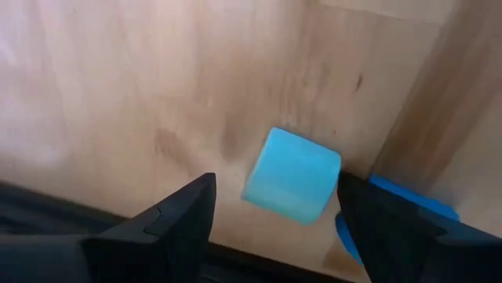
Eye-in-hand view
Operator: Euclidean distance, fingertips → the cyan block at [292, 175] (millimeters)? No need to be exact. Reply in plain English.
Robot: approx 20 millimeters
